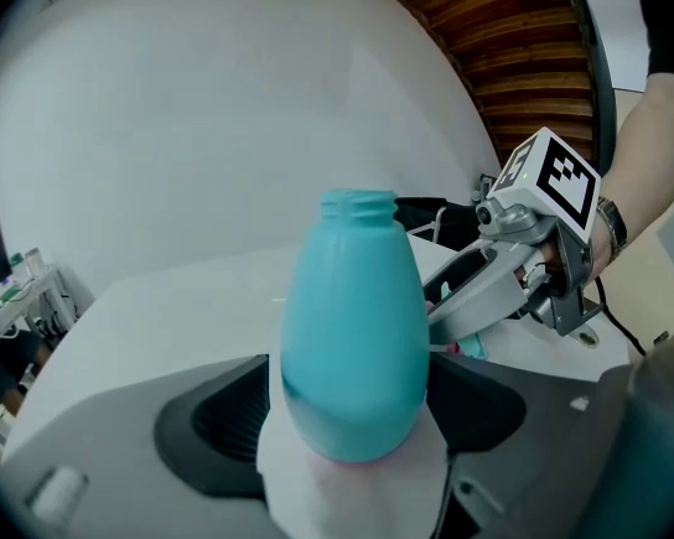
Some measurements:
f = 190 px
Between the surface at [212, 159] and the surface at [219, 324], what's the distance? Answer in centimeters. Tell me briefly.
Straight line: 96.7 cm.
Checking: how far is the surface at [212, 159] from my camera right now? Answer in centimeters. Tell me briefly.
The depth is 76.7 cm.
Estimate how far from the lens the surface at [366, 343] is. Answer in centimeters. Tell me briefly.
The surface at [366, 343] sits about 5.7 cm away.
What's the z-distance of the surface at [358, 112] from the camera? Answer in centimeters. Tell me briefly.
It's roughly 95.5 cm from the lens.
